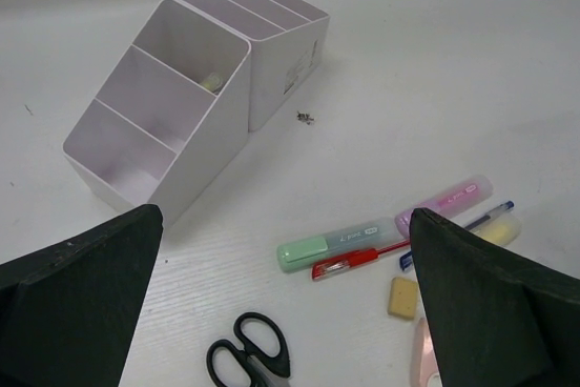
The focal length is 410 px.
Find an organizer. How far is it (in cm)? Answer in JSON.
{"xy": [168, 119], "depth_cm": 40.7}
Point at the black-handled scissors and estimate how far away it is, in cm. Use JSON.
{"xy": [268, 371], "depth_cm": 32.5}
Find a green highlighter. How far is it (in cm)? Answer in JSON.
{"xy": [298, 255], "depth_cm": 36.7}
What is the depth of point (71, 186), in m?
0.395
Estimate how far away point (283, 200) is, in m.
0.410
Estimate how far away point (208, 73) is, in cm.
38.7
